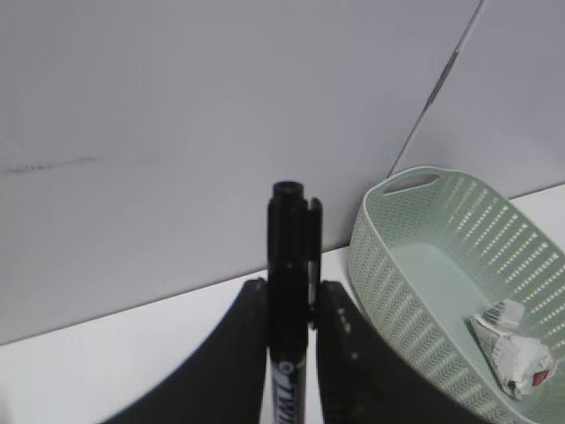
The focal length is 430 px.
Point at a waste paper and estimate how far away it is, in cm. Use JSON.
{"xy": [512, 354], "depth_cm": 35.1}
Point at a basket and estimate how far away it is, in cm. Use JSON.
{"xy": [397, 266], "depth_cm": 31.1}
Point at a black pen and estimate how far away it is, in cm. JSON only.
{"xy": [289, 266], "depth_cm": 10.3}
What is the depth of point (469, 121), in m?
0.371
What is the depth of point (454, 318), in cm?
39.8
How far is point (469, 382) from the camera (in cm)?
27.6
